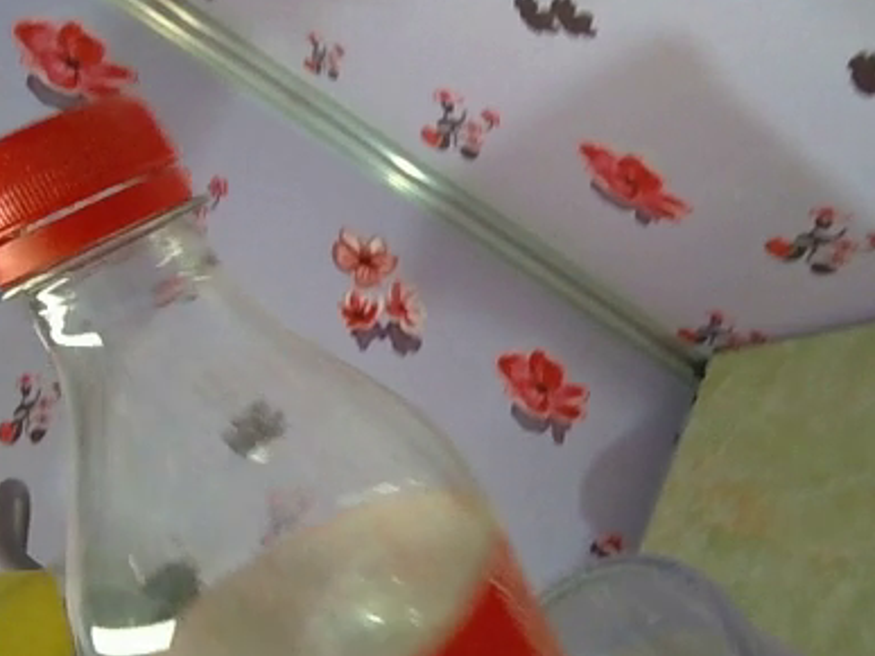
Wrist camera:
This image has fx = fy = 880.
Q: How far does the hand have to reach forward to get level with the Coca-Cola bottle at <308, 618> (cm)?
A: 1.5
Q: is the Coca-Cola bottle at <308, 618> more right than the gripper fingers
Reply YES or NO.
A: NO
